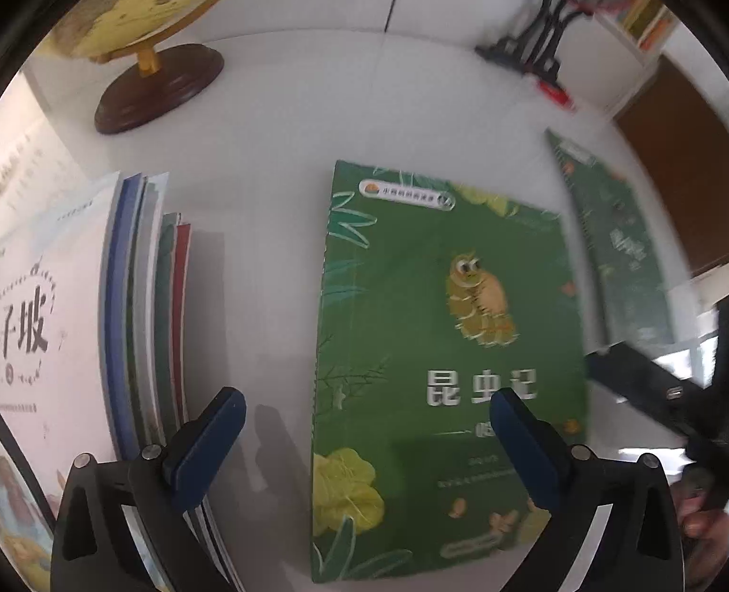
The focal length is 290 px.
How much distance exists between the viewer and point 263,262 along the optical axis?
133 mm

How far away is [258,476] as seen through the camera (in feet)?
0.336

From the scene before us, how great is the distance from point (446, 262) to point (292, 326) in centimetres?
7.9

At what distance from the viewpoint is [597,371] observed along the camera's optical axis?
13.4 centimetres

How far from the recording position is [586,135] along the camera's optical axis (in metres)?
0.259

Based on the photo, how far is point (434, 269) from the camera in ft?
0.448

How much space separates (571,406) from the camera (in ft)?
0.419

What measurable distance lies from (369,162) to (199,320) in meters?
0.127

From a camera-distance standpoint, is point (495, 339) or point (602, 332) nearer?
point (495, 339)

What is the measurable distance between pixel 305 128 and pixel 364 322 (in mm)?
132

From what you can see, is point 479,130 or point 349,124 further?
point 479,130

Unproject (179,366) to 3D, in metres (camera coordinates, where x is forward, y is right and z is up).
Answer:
(0.099, -0.075, -0.028)

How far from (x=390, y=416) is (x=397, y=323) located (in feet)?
0.131

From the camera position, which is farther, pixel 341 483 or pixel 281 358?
pixel 281 358

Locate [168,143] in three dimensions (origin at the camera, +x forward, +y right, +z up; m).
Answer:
(0.146, -0.133, 0.105)

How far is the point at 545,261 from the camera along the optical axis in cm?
15.5

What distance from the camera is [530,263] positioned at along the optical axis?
0.151 m

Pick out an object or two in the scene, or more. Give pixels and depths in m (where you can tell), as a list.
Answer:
- green insect book (446, 369): 0.123 m
- black fan stand (536, 41)
- white table (274, 188): 0.146 m
